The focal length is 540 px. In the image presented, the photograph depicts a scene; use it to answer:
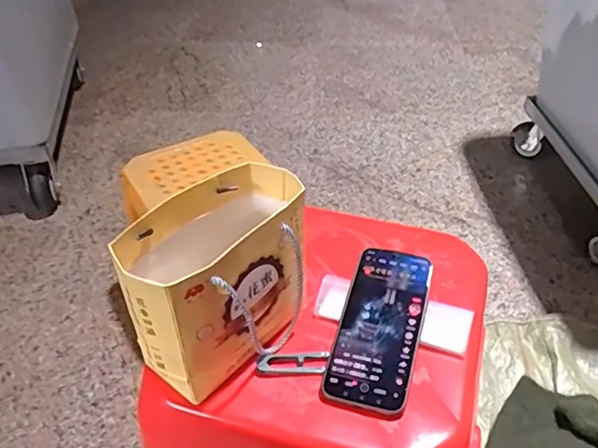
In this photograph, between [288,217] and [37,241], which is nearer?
[288,217]

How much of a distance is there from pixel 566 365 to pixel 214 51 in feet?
5.08

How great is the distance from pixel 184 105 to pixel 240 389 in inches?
55.07

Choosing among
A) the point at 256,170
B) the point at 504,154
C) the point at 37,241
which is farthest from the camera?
the point at 504,154

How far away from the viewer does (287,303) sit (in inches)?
20.01

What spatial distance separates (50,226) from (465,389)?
1151mm

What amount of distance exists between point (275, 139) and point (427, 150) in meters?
0.45

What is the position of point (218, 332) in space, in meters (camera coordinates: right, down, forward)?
(-0.064, 0.087, 0.442)

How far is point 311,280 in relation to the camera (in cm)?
59.5

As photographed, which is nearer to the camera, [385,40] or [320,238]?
[320,238]

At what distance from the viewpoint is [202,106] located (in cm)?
177.9

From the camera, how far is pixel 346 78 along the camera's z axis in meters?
1.87

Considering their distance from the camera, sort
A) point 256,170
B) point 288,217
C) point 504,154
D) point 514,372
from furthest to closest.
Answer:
point 504,154 → point 514,372 → point 256,170 → point 288,217

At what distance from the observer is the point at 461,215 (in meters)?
1.35

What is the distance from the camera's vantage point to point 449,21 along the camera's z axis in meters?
2.15

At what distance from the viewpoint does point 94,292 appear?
3.943 feet

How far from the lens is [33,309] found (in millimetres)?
1160

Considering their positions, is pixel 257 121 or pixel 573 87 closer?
pixel 573 87

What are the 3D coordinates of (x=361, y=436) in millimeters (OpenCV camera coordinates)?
(53, 179, 455)

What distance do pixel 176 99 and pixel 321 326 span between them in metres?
1.40

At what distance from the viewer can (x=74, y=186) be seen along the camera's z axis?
1.43 metres

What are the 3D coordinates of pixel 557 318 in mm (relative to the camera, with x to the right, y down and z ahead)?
(524, 192, 1070)

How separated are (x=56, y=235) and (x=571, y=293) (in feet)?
3.89
